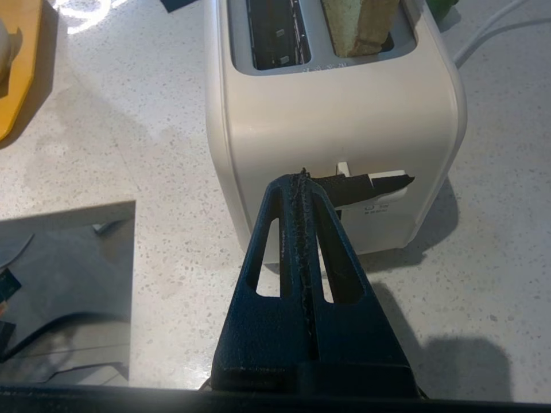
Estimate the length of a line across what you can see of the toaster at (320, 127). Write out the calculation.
Physical size ≈ 12.1 cm
Edges: (206, 127), (466, 127)
Apparent size = 466 - 206 = 260 px
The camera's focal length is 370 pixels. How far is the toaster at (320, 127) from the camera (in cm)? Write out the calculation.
Distance from the camera = focal length · physical size / apparent size = 370 · 12.1 / 260 = 17.2 cm
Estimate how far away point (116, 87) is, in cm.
42.4
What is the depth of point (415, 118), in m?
0.164
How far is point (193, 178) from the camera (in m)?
0.360
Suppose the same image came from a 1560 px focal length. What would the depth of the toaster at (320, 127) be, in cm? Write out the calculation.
Distance from the camera = focal length · physical size / apparent size = 1560 · 12.1 / 260 = 72.6 cm
